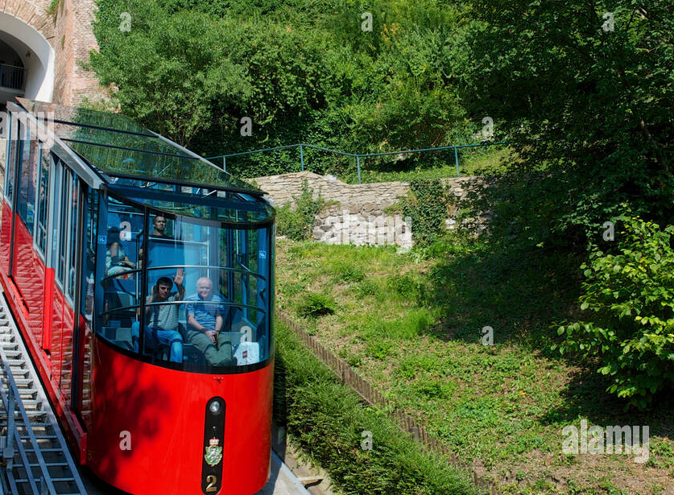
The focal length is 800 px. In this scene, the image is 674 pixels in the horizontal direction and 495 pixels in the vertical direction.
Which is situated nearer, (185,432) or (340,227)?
(185,432)

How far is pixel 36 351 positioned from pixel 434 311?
7.72 m

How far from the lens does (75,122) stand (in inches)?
496

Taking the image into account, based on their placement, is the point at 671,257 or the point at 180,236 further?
the point at 671,257

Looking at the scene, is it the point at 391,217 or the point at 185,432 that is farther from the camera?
the point at 391,217

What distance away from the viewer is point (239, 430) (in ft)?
29.0

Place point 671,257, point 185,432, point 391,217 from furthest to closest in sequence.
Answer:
point 391,217, point 671,257, point 185,432

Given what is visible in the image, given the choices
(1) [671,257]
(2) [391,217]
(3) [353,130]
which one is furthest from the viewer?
(3) [353,130]

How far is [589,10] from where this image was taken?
12948 mm

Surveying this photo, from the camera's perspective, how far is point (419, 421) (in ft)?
39.0

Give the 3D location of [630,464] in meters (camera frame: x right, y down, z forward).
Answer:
(3.90, 2.88, 10.37)

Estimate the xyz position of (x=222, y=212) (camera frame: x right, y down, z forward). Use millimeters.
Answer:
(-1301, -402, 9190)

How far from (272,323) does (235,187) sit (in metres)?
1.71

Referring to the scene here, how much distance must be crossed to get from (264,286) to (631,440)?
5558 mm

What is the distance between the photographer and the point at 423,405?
12453 mm

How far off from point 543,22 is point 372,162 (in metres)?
11.5

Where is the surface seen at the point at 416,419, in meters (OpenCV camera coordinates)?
(1.21, 2.61, 12.01)

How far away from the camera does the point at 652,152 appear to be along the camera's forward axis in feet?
43.2

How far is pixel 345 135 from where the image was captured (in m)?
25.3

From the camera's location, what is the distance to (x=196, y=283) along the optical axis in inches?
342

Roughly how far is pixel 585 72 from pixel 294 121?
13171mm

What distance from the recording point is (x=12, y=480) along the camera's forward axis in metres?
8.33

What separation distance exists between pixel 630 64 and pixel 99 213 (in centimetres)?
848
